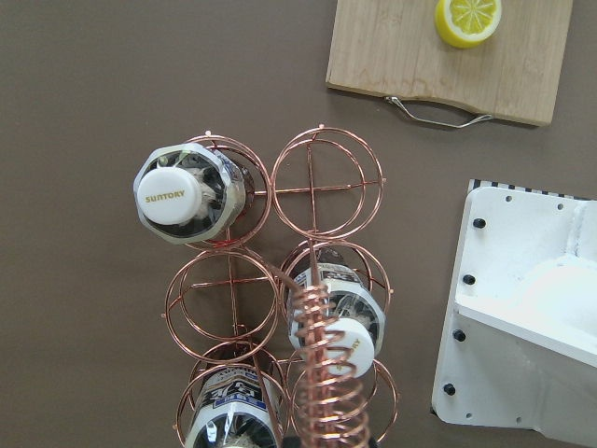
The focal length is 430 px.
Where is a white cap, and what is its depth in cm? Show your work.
Pixel: (169, 191)
Endpoints: (137, 196), (201, 196)
Span in pixels = 201 - 137 = 64 px
Real span ≈ 3.3 cm
Distance from the camera = focal length · real span / span in pixels = 430 · 3.3 / 64 = 22.2 cm
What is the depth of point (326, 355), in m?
0.232
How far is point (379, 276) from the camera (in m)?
0.461
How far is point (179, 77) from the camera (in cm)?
42.4
